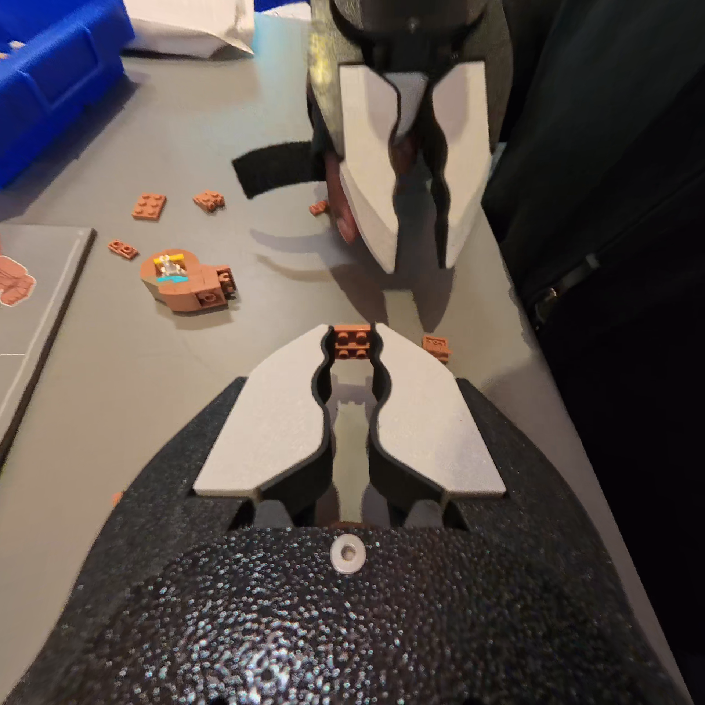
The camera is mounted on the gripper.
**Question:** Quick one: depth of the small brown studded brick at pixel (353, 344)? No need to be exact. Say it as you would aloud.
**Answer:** thirteen centimetres

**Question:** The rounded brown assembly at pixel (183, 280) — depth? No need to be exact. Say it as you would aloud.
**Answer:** seventeen centimetres

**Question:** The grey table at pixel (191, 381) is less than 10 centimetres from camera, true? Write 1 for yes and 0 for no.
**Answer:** 0

